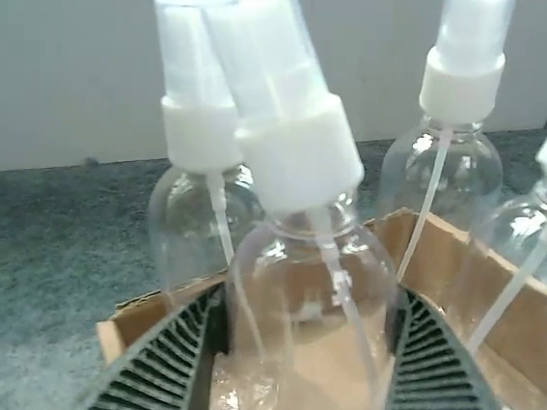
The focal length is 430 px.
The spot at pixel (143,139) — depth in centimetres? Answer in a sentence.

It's roughly 35 cm from the lens.

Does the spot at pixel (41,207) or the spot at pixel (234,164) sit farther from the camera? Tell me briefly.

Looks like the spot at pixel (41,207).

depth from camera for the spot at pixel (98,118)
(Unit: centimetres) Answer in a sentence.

The spot at pixel (98,118) sits about 33 cm away.

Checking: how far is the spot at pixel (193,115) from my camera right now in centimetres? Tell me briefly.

Depth: 10 cm.

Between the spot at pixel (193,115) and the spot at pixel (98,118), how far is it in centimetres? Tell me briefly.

Best guess: 26 cm.

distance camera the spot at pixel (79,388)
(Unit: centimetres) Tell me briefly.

Maybe 18 cm.

